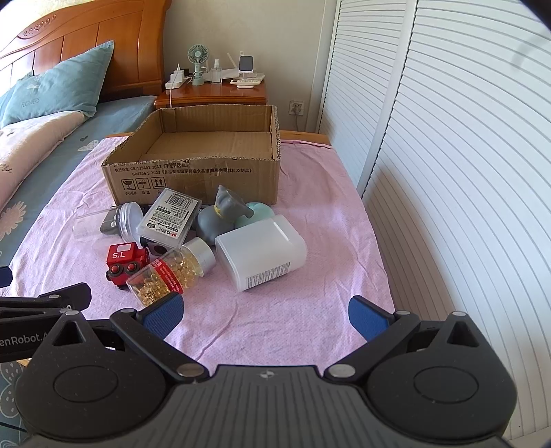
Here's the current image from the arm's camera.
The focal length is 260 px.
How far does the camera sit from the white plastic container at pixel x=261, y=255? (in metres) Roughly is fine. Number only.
0.26
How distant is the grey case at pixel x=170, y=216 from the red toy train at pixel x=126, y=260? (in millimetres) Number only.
73
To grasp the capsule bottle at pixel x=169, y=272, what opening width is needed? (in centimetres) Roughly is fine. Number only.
4
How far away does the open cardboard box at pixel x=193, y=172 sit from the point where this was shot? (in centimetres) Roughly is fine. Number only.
31
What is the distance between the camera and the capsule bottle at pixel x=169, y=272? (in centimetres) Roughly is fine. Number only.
23
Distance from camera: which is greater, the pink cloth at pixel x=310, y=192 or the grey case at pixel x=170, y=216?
pink cloth
